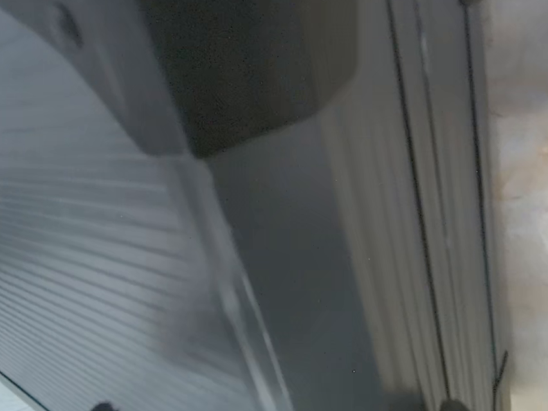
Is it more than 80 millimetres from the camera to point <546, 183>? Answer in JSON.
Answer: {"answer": true}
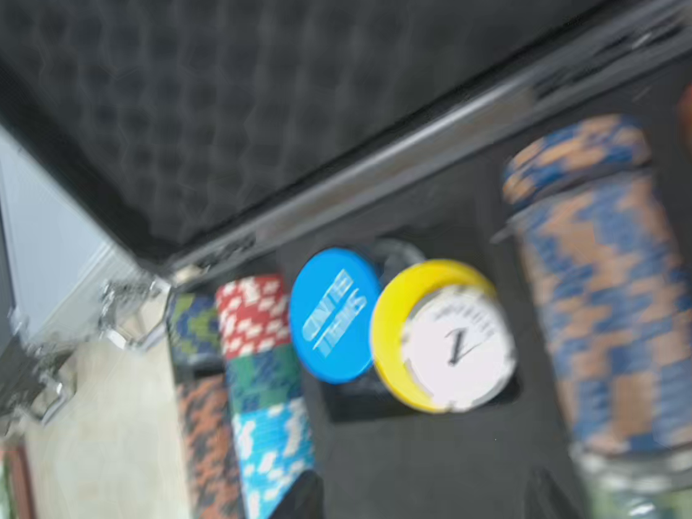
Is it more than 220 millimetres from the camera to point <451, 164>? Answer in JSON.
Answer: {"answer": false}
